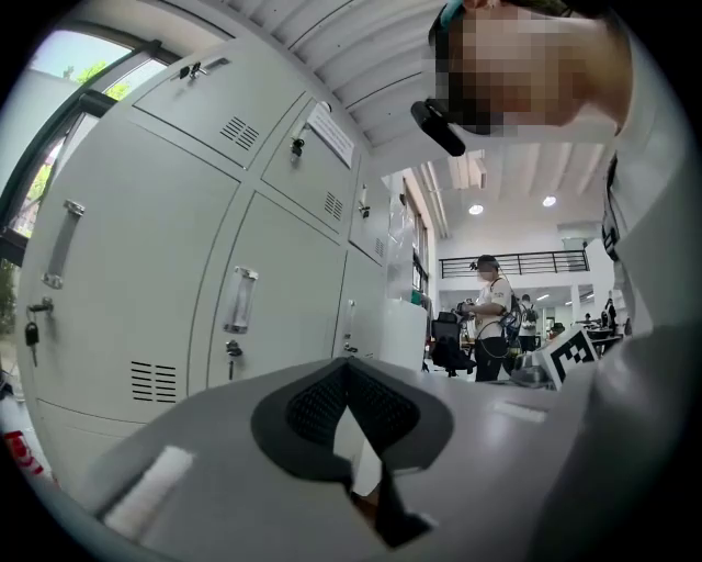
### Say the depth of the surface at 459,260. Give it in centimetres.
561.0 cm

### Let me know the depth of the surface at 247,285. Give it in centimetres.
25.8 cm

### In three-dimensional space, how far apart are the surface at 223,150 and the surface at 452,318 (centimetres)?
302.1 cm

